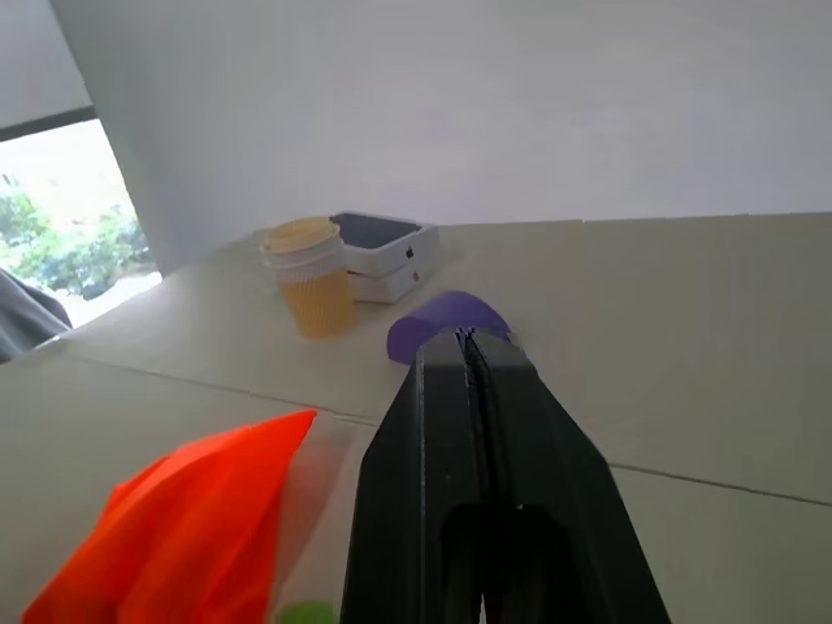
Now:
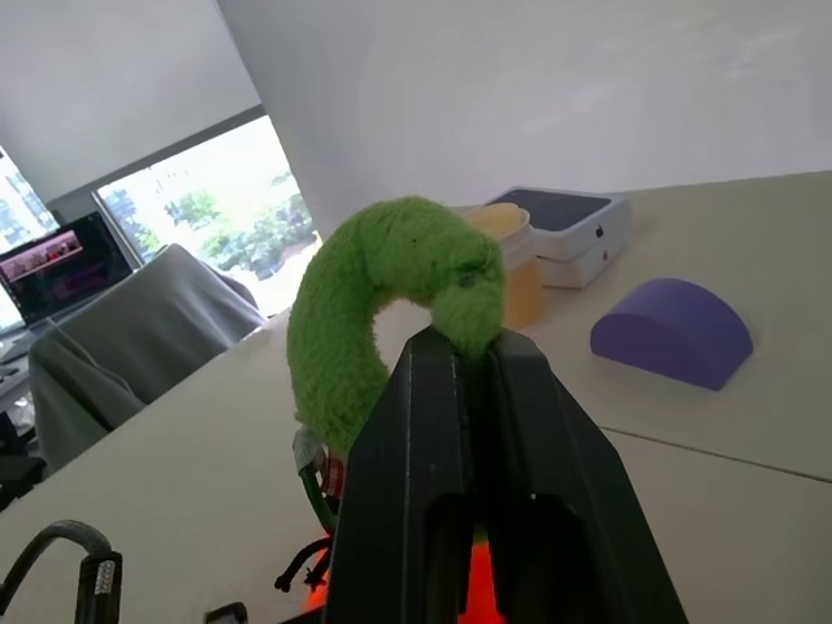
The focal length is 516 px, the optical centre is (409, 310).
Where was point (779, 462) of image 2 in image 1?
hidden
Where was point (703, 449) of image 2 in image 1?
hidden
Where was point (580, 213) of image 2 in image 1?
[393, 236]
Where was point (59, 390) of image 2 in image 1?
out of view
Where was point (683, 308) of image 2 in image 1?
[459, 314]
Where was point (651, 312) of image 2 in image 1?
[432, 316]
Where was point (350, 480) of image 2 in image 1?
on the gripper
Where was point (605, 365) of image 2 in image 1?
[396, 369]
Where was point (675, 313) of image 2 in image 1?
[452, 318]
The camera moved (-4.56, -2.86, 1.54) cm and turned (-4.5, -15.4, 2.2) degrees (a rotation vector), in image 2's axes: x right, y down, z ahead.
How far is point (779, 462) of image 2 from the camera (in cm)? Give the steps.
Same point in image 1: hidden, so can't triangulate
Estimated depth ≈ 26.2 cm
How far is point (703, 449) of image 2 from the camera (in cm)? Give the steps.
Same point in image 1: hidden, so can't triangulate
Estimated depth ≈ 28.6 cm
